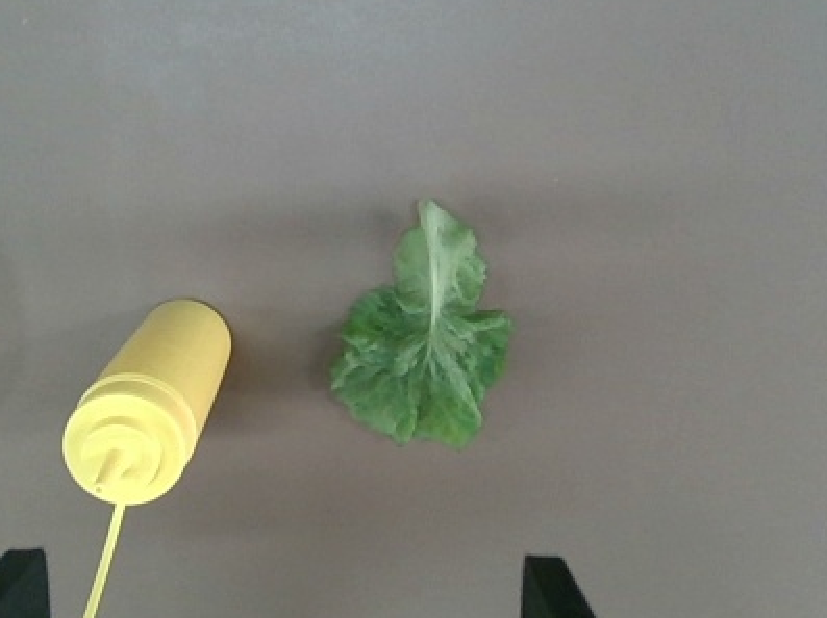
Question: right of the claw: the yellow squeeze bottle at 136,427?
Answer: No

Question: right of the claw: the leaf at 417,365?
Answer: Yes

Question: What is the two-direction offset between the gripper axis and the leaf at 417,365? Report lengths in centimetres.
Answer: It's 6.2 centimetres right and 4.1 centimetres down in the gripper's frame.

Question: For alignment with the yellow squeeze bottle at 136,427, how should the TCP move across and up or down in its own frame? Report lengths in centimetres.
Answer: It's 8.9 centimetres left and 3.8 centimetres down.

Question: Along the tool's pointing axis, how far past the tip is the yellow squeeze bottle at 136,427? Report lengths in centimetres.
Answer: It's 22.4 centimetres.

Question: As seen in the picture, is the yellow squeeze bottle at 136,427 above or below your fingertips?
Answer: In the picture, the yellow squeeze bottle at 136,427 is above the fingertips.

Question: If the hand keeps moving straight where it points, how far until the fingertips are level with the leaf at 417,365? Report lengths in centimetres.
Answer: Roughly 37.8 centimetres.

